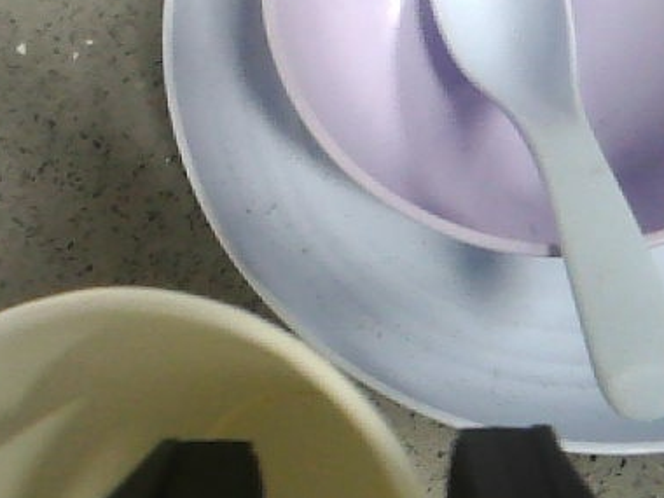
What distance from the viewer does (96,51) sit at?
276 millimetres

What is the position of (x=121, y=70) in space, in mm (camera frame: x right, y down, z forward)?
(-65, -55, 274)

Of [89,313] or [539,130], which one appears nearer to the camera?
[89,313]

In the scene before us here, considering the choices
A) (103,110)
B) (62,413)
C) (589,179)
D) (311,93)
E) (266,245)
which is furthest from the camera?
(103,110)

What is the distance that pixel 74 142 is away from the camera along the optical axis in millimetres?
272

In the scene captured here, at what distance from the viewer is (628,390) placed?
0.534 ft

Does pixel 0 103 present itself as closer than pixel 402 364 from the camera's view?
No

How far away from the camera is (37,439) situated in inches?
6.00

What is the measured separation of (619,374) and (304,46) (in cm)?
10.7

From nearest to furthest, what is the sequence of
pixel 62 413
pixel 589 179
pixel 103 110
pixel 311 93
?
pixel 62 413
pixel 589 179
pixel 311 93
pixel 103 110

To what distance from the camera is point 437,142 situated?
0.238m

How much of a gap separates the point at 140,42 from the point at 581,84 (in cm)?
13.5

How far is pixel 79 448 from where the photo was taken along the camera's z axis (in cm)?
16.0

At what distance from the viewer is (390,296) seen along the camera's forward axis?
0.235 m

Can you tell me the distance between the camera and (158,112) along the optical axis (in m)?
0.269

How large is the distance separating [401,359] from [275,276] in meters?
0.039

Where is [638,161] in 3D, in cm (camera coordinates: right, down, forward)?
(7.8, -2.2, 22.0)

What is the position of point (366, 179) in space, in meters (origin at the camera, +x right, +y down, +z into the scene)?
(0.008, -0.015, 0.192)

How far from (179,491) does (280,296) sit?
13.1 cm

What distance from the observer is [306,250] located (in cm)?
23.7

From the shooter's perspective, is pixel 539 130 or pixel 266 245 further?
pixel 266 245

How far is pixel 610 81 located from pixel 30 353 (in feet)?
0.569

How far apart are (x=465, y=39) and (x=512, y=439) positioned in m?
0.159
